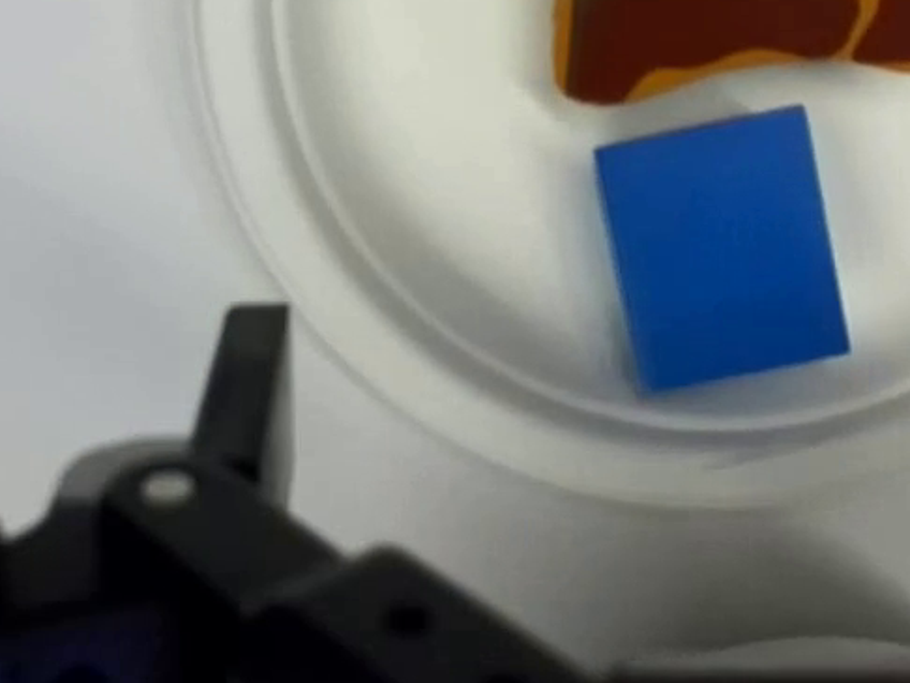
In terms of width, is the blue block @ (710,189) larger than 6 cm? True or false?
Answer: False
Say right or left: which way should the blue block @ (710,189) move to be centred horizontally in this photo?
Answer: Left
